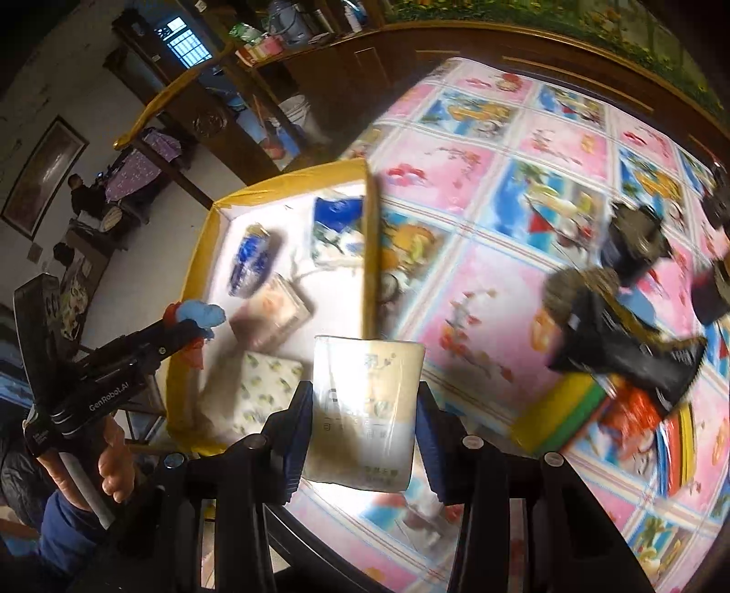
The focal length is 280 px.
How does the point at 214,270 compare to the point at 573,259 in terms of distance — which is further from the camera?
the point at 214,270

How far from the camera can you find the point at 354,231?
0.862 ft

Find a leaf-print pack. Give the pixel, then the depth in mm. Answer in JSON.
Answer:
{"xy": [264, 392], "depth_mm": 227}

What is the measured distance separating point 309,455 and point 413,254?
21.8 centimetres

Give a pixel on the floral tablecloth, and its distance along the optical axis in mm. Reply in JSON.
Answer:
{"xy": [479, 273], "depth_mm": 243}

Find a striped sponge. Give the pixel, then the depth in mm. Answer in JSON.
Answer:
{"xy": [566, 410], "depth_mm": 160}

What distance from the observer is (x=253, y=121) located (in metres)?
2.463

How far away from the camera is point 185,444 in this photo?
0.228 meters

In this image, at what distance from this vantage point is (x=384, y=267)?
0.280 metres

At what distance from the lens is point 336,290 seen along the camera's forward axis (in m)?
0.281

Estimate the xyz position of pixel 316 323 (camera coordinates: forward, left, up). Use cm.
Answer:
(27.5, 4.3, -0.8)

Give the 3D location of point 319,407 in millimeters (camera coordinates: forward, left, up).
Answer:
(109, 17, -38)

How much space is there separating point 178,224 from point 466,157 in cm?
268.1

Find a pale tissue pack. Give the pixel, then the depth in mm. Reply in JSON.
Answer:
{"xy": [365, 410], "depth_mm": 107}

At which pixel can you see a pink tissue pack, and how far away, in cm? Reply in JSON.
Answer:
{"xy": [271, 314], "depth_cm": 26.5}

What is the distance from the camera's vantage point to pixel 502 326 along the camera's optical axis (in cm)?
21.9

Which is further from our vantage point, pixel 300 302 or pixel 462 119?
pixel 462 119

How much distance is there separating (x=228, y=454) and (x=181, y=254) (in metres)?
2.339

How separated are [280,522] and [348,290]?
25.0 cm

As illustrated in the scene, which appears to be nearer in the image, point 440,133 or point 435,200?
point 435,200

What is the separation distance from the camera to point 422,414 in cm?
9.6

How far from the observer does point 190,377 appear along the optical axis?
29.5 cm
